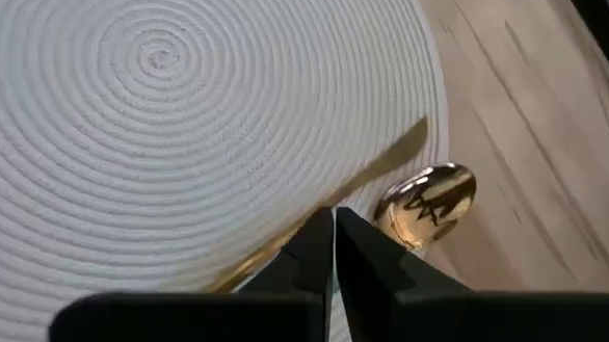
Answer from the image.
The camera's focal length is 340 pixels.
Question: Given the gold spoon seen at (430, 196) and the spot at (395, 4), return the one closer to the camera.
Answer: The gold spoon seen at (430, 196) is closer.

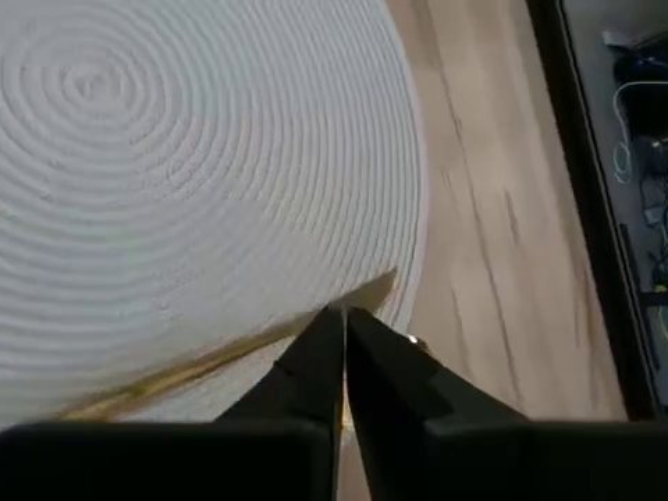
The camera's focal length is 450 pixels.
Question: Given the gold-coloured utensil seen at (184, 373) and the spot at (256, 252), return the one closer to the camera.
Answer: The gold-coloured utensil seen at (184, 373) is closer.

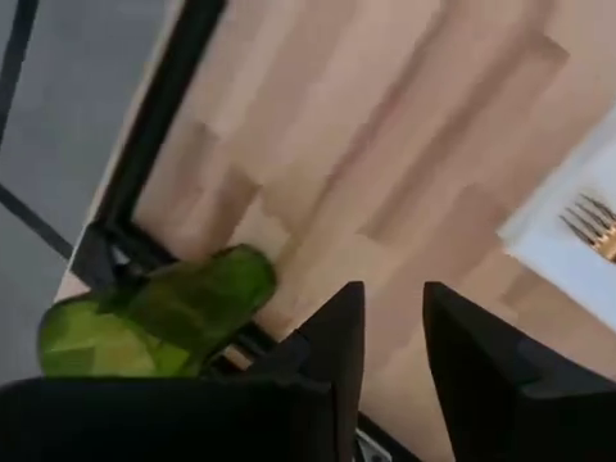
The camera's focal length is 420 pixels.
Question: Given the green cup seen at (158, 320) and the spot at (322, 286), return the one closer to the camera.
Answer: The green cup seen at (158, 320) is closer.

